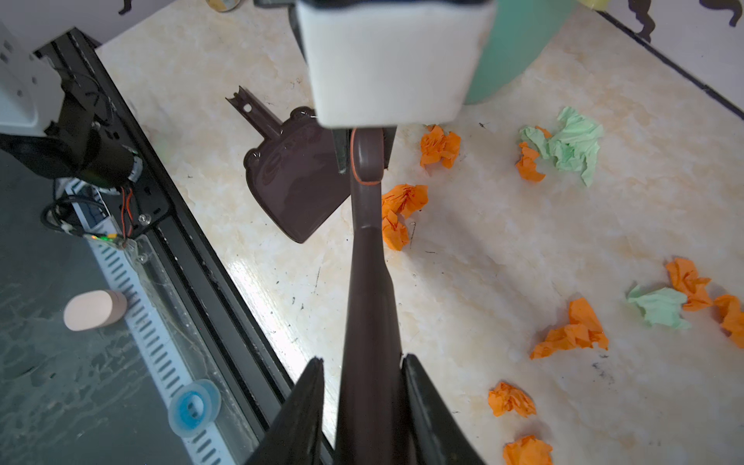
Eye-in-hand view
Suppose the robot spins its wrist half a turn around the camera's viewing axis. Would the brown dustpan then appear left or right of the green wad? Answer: right
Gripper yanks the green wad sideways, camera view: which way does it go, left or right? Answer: left
